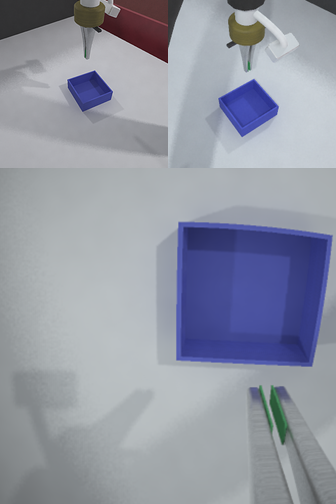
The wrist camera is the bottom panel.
> If we only count the gripper's forward direction, how far is the tray from the fingertips? Roughly is fine.
about 16 cm
